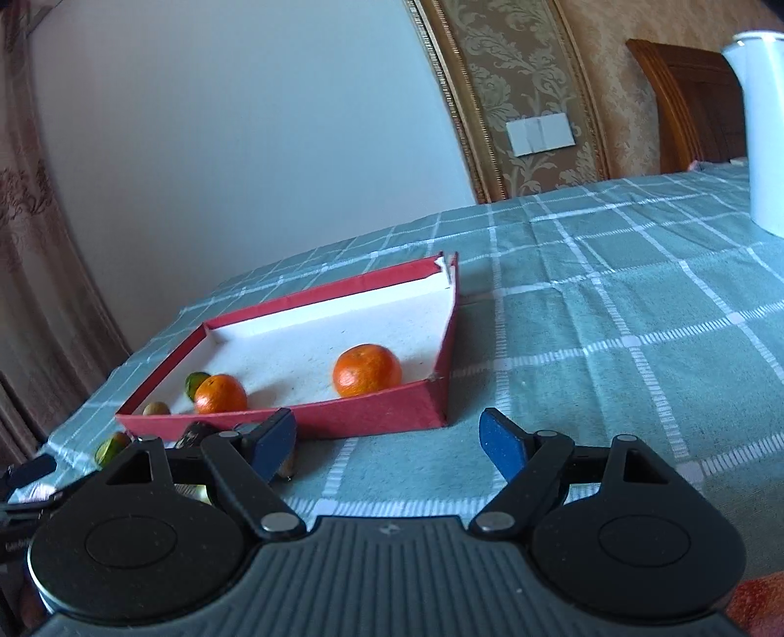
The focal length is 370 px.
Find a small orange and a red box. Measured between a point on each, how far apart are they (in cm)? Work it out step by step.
Small orange: at (363, 368), depth ≈ 22.4 cm
Red box: at (417, 403), depth ≈ 19.3 cm
Gap in the image plane ≈ 3.5 cm
Depth gap = 22.4 − 19.3 = 3.1 cm
Straight-line distance = √(gap in the image plane² + depth gap²) = √(3.5² + 3.1²) = 4.7 cm
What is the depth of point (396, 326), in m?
0.33
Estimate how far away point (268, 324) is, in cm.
41.4
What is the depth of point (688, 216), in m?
0.33
